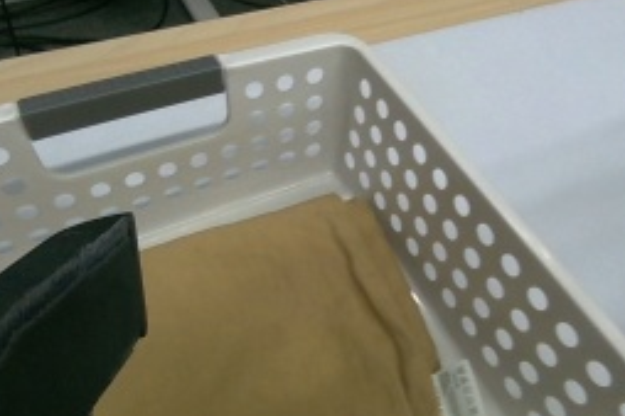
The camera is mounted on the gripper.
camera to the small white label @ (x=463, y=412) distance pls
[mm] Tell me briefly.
The distance between the lens and the small white label @ (x=463, y=412) is 198 millimetres.
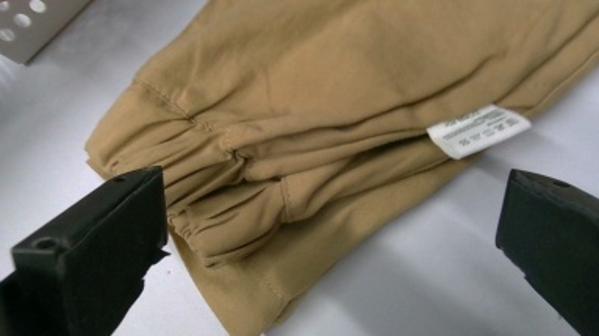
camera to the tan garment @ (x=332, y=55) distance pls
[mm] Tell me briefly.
The distance between the lens and the tan garment @ (x=332, y=55) is 140 millimetres.
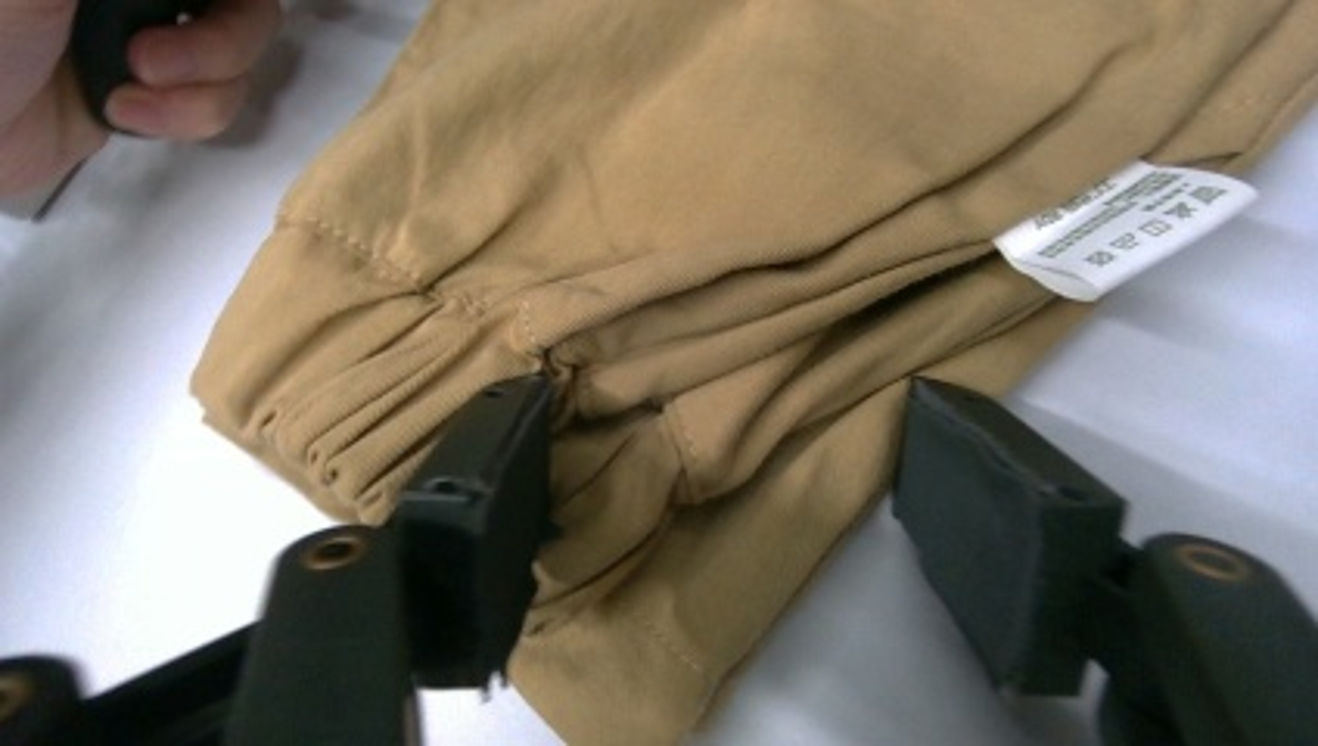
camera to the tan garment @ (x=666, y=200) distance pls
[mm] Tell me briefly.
The distance between the lens and the tan garment @ (x=666, y=200) is 102 millimetres.
